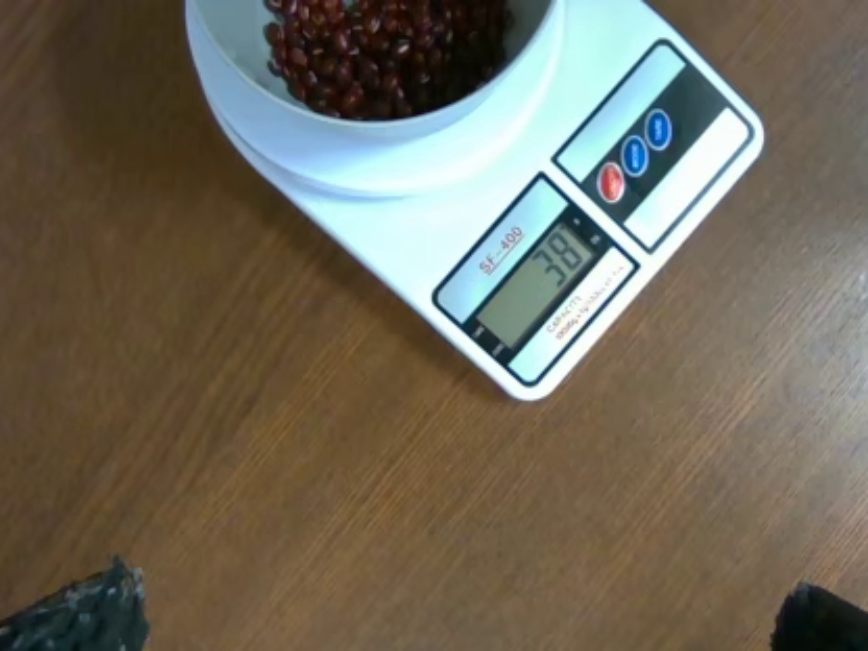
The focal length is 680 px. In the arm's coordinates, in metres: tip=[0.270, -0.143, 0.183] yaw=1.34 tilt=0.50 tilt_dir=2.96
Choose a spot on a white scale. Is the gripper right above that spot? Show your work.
White scale: at (518, 218)
Going straight down, the gripper lands at: (478, 475)
Error right in the picture ≈ 0.015 m
Error up in the picture ≈ 0.104 m
Picture right, in the arm's axes = (cos(yaw), sin(yaw)) = (cos(1.34), sin(1.34)) = (0.229, 0.973)
Picture up, in the arm's axes = (-sin(yaw), cos(yaw)) = (-0.973, 0.229)
Move = error right · picture right + error up · picture up = 0.015 · (0.229, 0.973) + 0.104 · (-0.973, 0.229) = (-0.098, 0.038) m
New position = tip + move = (0.270, -0.143) + (-0.098, 0.038) = (0.172, -0.105) m
Length of the move = √((-0.098)² + 0.038²) = 0.105 m
Lined up (within 0.02 m)? 0.105 ≥ 0.02, so no
